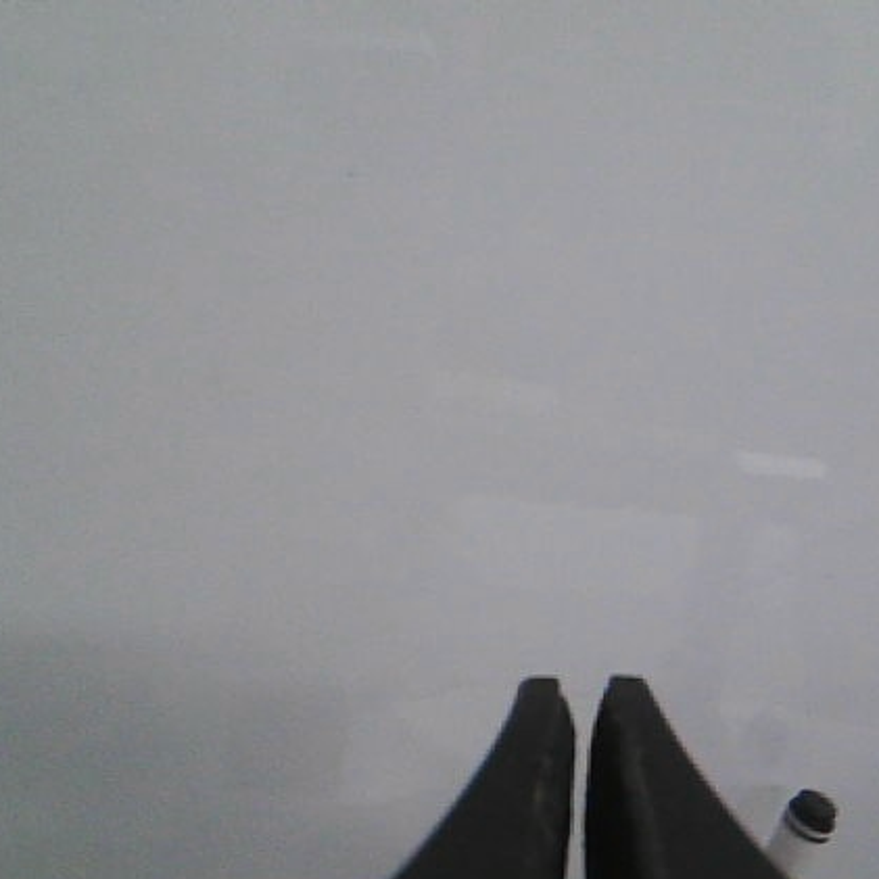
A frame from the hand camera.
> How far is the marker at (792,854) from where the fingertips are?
~22.3 cm
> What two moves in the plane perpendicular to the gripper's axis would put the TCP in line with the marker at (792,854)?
right: 6.4 cm; down: 15.0 cm
